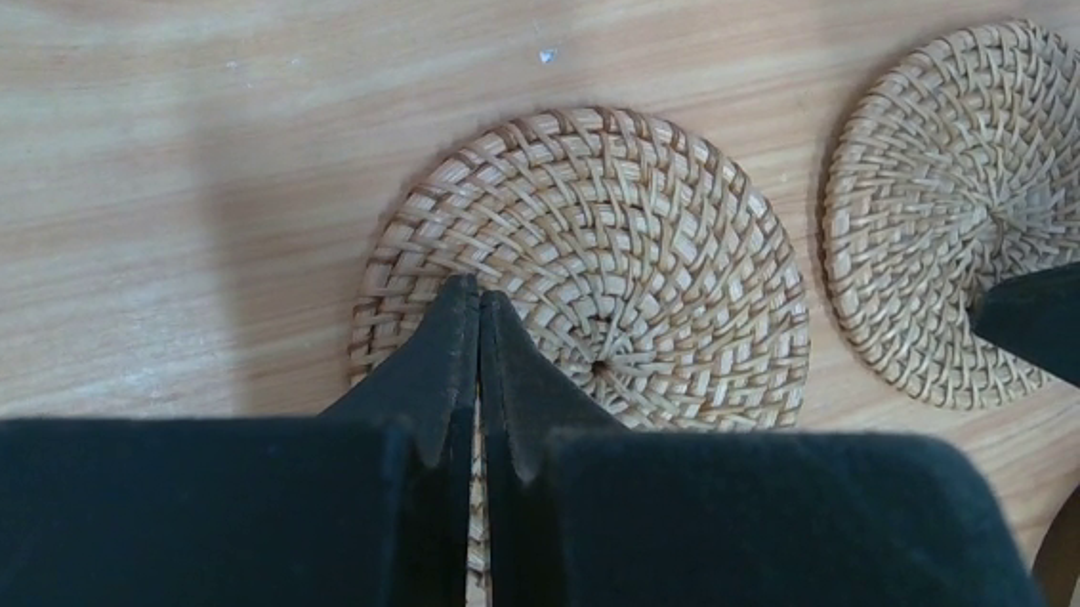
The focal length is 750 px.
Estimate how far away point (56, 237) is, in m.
0.137
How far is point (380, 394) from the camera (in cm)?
8.7
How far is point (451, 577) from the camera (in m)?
0.064
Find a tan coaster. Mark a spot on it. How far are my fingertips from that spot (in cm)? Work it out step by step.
Where the fingertips would meet: pixel (477, 298), depth ≈ 14.9 cm
Tan coaster: pixel (955, 170), depth ≈ 18.3 cm
Ahead = object depth − fingertip depth = 18.3 − 14.9 = 3.4 cm
Right of the fingertips ≈ 11.9 cm
Down from the fingertips ≈ -2.7 cm
Straight-line distance = √(ahead² + right² + down²) = √(3.4² + 11.9² + (-2.7)²) = 12.7 cm
